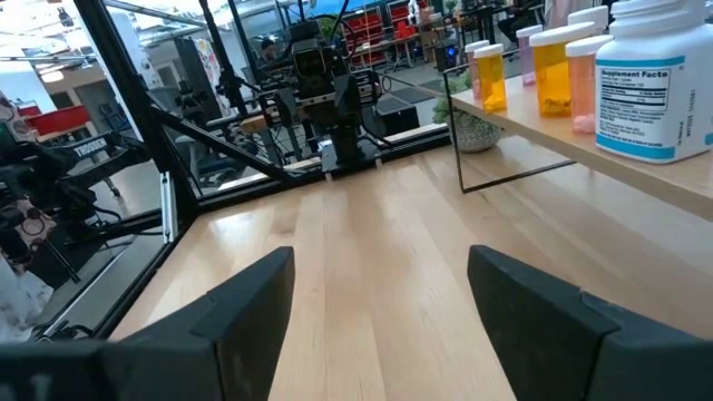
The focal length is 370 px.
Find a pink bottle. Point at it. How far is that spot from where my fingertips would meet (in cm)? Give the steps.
Where the fingertips would meet: pixel (389, 262), depth ≈ 10.9 cm
Pink bottle: pixel (583, 48), depth ≈ 23.6 cm
Ahead = object depth − fingertip depth = 23.6 − 10.9 = 12.7 cm
Right of the fingertips ≈ 14.0 cm
Down from the fingertips ≈ -11.8 cm
Straight-line distance = √(ahead² + right² + down²) = √(12.7² + 14.0² + (-11.8)²) = 22.3 cm
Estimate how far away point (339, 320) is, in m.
0.368
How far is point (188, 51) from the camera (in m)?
2.729
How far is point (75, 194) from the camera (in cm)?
73.2
